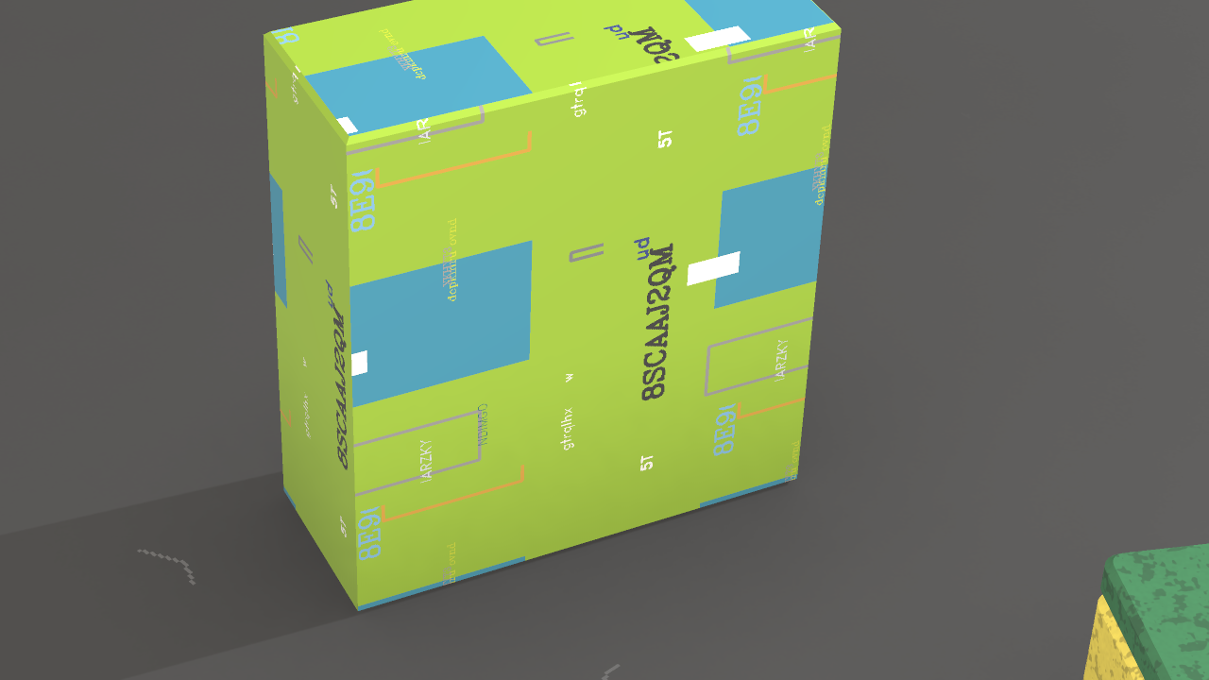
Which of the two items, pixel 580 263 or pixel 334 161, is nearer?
pixel 334 161

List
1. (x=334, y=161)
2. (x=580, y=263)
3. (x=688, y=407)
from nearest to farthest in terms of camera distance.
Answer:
(x=334, y=161) < (x=580, y=263) < (x=688, y=407)

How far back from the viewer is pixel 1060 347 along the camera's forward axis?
0.488 meters

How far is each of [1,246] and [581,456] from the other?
5.07 inches

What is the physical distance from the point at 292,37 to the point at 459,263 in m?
0.039

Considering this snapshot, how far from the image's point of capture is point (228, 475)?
45.4 cm

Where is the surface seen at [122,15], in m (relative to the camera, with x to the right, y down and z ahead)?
(-0.096, -0.064, 0.564)

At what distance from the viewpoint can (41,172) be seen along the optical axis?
1.704 feet

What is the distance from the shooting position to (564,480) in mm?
432

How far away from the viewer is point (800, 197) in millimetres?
421

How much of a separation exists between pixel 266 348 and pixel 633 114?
10.8 cm

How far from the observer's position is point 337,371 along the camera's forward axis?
1.334 feet

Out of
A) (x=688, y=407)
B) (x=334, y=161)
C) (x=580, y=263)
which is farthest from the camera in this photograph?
(x=688, y=407)

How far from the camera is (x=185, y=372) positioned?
1.556 feet

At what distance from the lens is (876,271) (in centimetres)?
50.4

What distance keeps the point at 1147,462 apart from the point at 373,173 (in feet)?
0.496

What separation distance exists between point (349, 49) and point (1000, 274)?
15.5 centimetres

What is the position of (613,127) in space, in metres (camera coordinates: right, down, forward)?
(0.001, -0.030, 0.397)

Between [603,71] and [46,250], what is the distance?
14.7cm

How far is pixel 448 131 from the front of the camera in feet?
1.259

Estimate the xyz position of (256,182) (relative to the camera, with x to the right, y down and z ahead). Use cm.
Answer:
(-6.4, -2.9, 51.9)

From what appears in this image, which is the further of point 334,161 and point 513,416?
point 513,416
